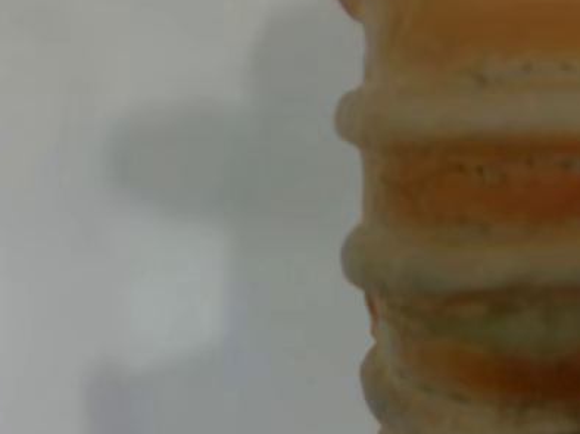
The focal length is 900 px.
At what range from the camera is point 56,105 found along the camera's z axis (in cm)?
23.7

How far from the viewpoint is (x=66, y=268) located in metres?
0.24

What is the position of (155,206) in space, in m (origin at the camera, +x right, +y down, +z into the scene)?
(-0.035, -0.003, 0.239)

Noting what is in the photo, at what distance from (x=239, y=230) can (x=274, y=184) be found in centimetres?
1.5

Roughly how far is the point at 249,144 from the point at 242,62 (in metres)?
0.02

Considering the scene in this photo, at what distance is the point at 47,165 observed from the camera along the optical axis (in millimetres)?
236

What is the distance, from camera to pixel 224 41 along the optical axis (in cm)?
24.2

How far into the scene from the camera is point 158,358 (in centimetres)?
23.7

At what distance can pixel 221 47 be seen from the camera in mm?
242

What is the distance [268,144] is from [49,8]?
0.07m

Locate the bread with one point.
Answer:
(554,259)

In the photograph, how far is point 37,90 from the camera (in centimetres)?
23.7

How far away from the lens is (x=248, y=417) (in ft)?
0.78

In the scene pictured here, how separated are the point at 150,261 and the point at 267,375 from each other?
0.142 feet

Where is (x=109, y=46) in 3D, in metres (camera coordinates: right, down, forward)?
(-0.046, -0.044, 0.240)
